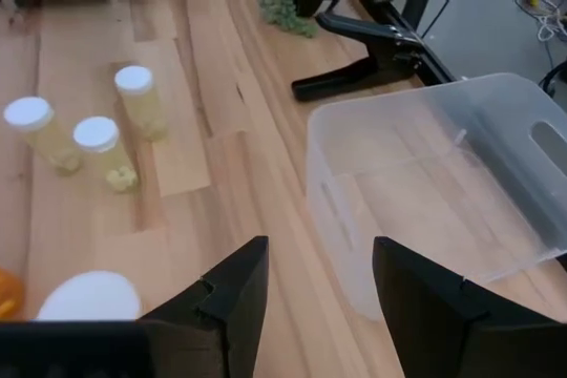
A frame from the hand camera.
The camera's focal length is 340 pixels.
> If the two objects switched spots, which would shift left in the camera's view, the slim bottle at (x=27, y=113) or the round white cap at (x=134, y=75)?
the round white cap
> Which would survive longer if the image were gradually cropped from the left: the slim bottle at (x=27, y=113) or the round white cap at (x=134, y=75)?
the round white cap
